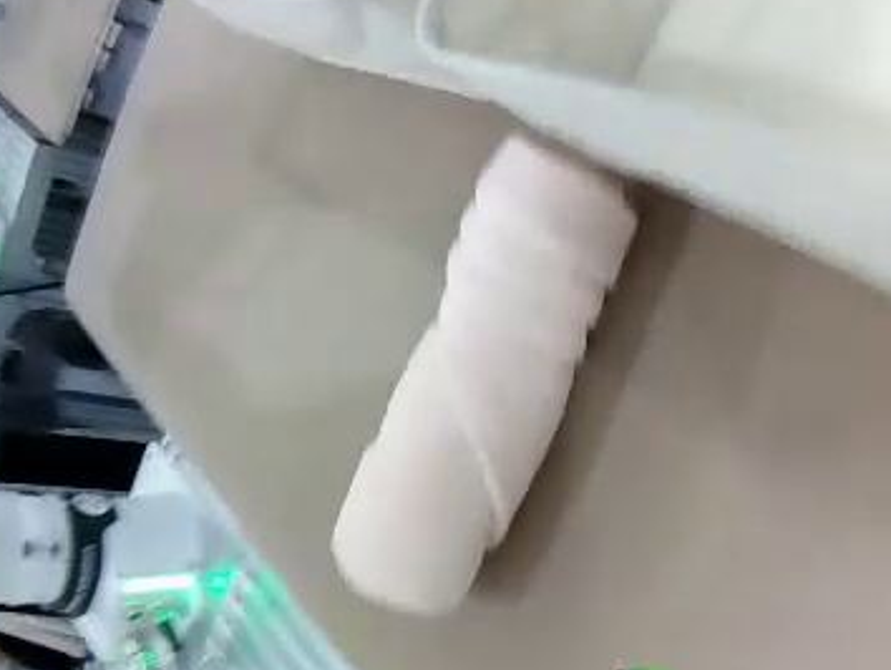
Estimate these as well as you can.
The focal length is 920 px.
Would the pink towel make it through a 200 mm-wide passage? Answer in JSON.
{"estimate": true}
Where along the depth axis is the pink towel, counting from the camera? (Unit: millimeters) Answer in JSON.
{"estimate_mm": 380}
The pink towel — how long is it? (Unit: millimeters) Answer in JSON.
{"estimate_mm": 209}
